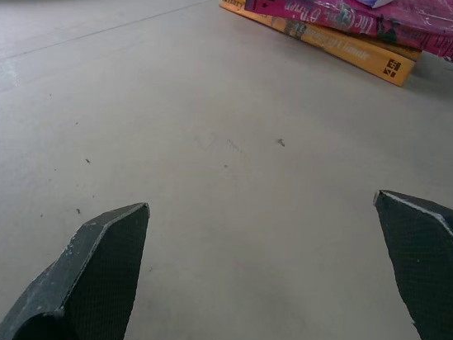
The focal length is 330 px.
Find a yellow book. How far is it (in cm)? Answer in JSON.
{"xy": [390, 62], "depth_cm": 32.5}
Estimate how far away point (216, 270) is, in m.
0.155
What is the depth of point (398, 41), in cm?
32.6
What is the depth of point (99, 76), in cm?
24.7
